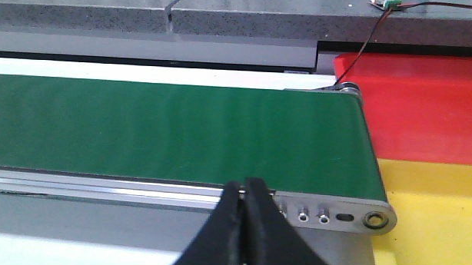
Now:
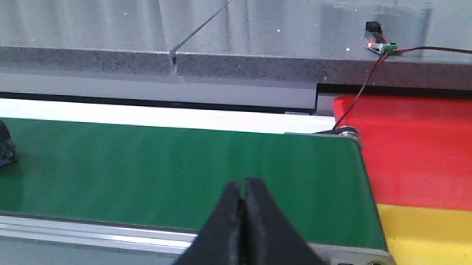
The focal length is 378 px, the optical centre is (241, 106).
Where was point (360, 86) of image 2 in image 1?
[361, 43]
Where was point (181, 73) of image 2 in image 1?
[177, 30]
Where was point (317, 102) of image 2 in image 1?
[317, 61]
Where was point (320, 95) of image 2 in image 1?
[320, 53]
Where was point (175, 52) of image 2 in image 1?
[171, 8]
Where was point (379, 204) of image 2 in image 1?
[379, 159]
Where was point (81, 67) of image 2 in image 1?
[75, 25]
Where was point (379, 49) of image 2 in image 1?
[383, 5]
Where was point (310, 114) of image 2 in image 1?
[310, 72]
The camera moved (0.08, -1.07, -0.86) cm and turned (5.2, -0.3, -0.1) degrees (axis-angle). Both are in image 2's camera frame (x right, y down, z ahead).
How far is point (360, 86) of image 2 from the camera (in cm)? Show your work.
Match in image 1: (361, 43)
Lens distortion: small
Without the rotation = (361, 43) rotated by (-5.2, 0.3, 0.1) degrees = (362, 78)
Disparity in y = 78 - 86 = -8 px, too small to triangulate
Estimated depth ~ 56.5 cm
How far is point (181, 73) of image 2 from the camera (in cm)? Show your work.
Match in image 1: (177, 30)
Lens distortion: small
Without the rotation = (177, 30) rotated by (-5.2, 0.3, 0.1) degrees = (180, 65)
Disparity in y = 65 - 73 = -8 px, too small to triangulate
Estimated depth ~ 58.9 cm
